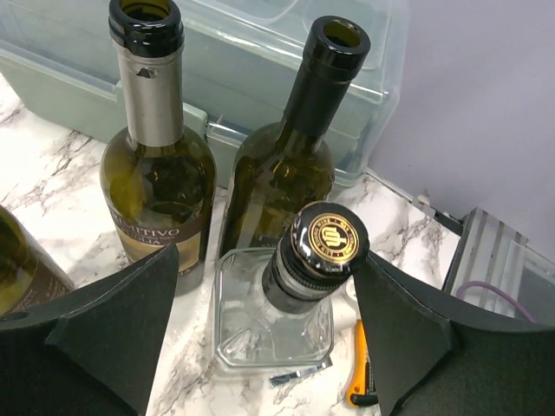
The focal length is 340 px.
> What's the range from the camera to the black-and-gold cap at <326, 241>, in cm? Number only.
11.4
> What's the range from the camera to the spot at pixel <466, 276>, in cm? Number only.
46.7
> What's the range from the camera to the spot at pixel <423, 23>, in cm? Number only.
40.0
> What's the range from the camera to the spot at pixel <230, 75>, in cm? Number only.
29.9
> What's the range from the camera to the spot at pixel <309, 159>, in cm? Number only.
21.4
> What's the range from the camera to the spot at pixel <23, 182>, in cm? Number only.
38.4
